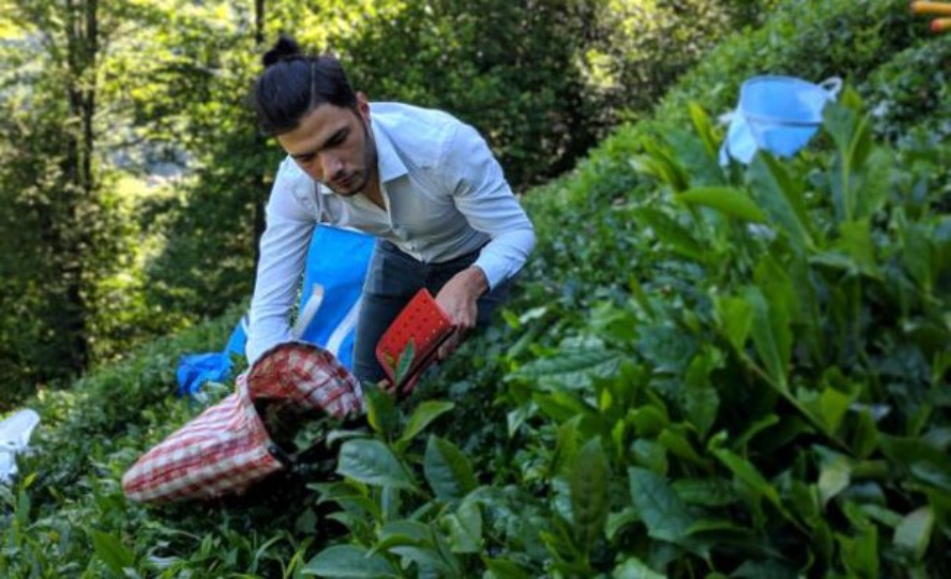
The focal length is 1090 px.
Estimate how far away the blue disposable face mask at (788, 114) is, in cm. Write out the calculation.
Endpoints: (720, 163), (841, 79)
Real span ≈ 42.2 cm
Span in pixels = √((841 − 720)² + (163 − 79)²) = 147 px
Depth = focal length × real span / span in pixels = 1090 × 42.2 / 147 = 312.9 cm
